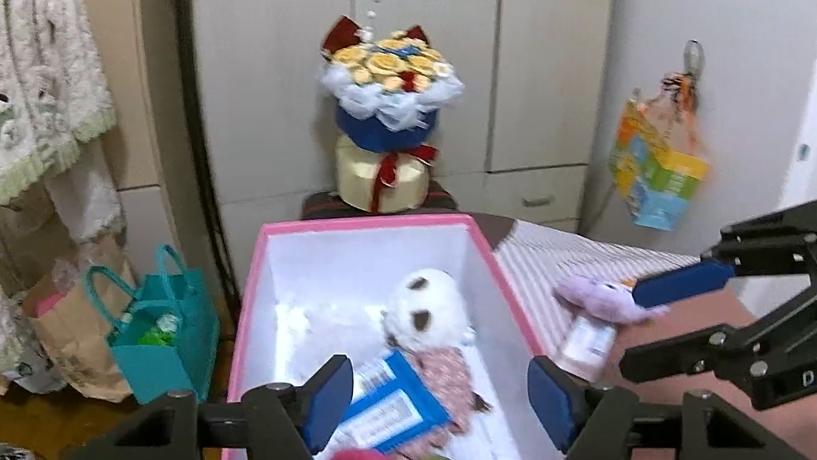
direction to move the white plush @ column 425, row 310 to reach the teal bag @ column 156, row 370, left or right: left
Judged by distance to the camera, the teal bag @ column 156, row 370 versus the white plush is farther.
